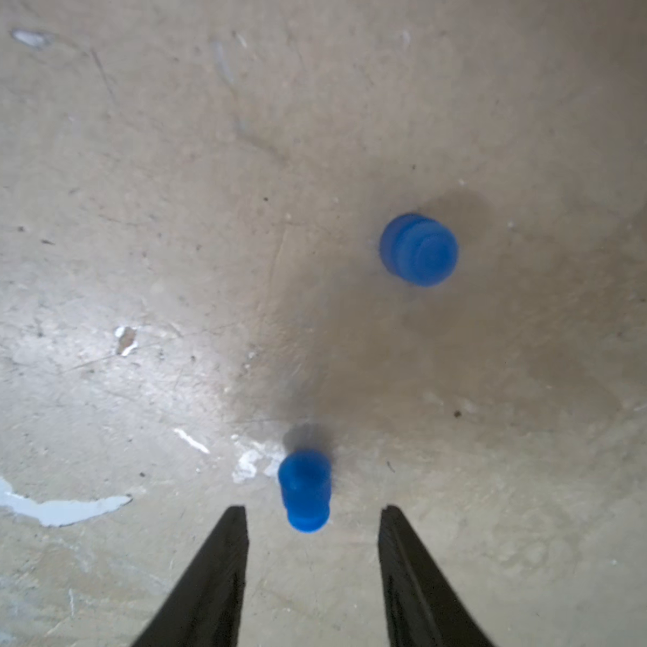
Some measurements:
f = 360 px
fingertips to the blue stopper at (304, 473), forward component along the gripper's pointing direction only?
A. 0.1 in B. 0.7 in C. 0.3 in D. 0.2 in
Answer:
B
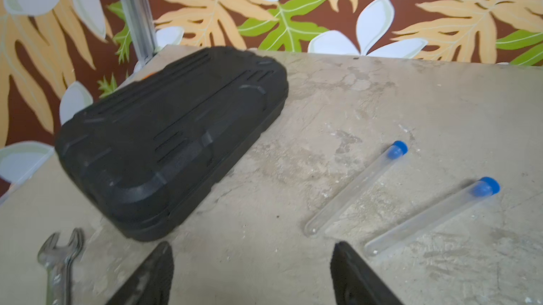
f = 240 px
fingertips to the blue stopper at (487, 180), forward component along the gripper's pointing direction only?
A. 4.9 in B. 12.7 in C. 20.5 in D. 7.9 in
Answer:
A
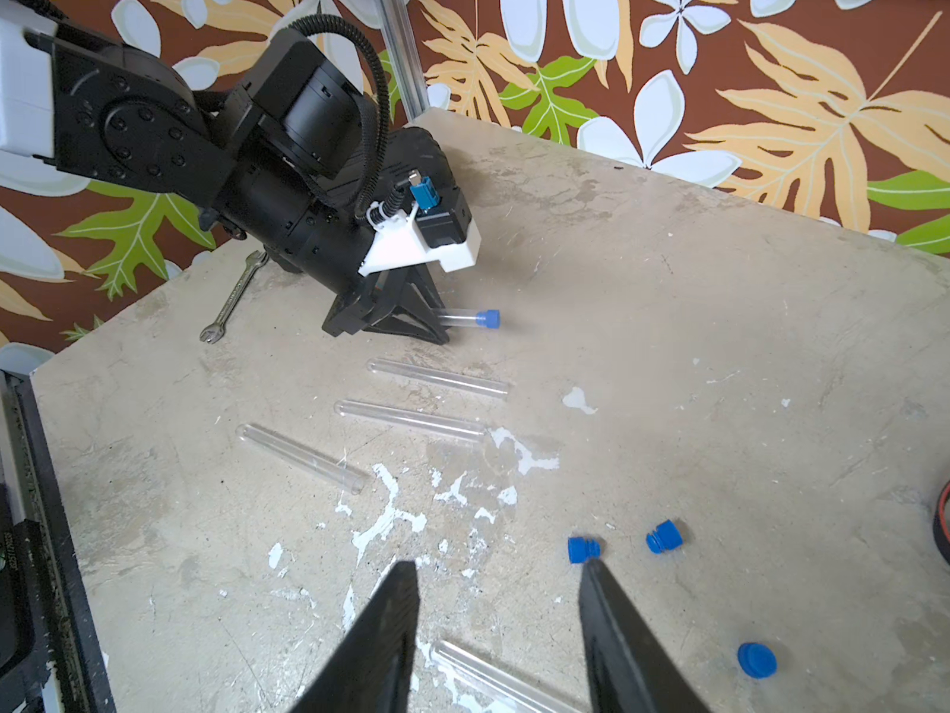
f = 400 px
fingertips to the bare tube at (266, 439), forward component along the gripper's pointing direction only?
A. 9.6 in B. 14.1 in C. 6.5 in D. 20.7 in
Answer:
A
